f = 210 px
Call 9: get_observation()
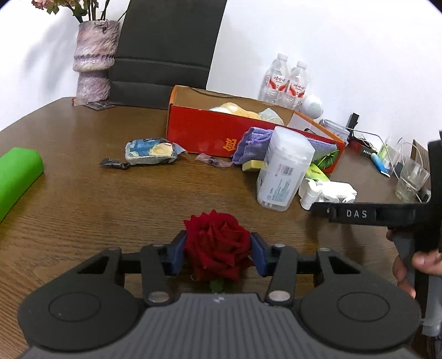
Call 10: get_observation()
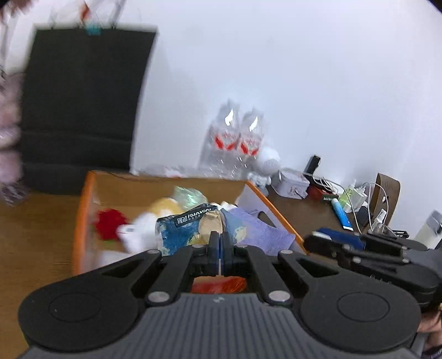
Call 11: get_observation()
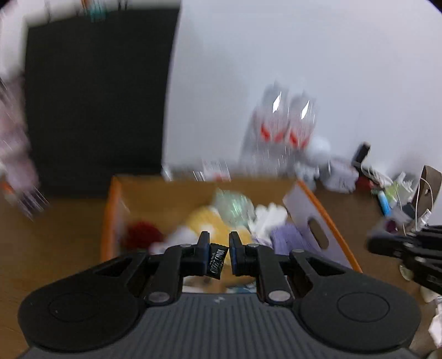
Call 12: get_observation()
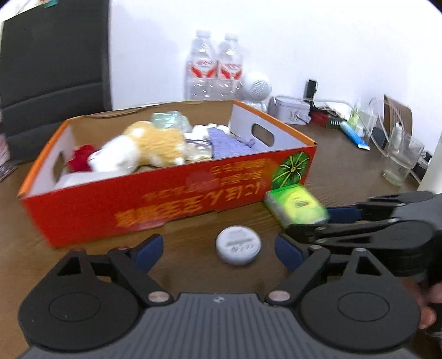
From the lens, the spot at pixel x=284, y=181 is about 24.0cm away.
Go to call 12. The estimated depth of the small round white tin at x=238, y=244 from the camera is 18.0cm.
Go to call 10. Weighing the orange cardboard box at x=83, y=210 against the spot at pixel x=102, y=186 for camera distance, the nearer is the orange cardboard box at x=83, y=210.
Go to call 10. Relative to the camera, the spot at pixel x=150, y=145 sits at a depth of 46.8cm.
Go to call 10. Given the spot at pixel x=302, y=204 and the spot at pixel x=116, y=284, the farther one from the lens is the spot at pixel x=302, y=204.
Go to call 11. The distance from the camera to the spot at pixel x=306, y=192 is 35.3cm.
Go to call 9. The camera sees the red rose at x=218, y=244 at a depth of 12.6cm.
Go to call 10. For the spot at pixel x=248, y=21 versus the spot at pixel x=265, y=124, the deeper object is the spot at pixel x=265, y=124.
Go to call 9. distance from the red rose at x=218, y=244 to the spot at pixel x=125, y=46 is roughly 51.6cm
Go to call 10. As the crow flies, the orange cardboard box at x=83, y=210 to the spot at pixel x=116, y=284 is 22.3cm.
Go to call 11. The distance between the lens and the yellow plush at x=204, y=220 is 27.0cm.
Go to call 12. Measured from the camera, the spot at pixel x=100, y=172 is 20.3cm away.
